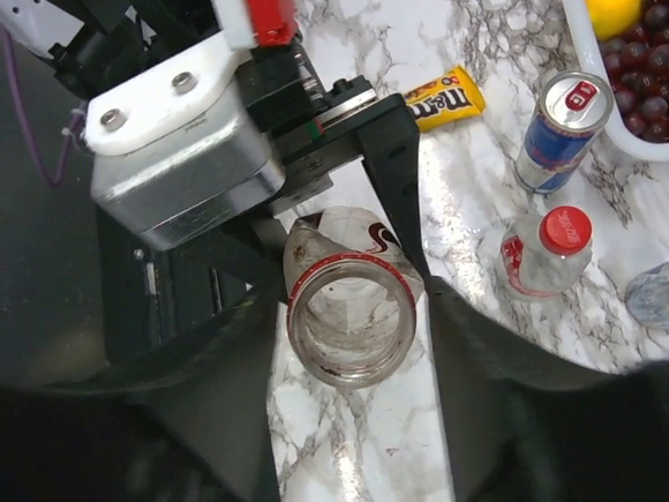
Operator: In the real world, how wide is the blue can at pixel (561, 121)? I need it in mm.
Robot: 46
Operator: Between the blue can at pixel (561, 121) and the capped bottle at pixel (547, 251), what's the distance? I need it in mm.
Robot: 98
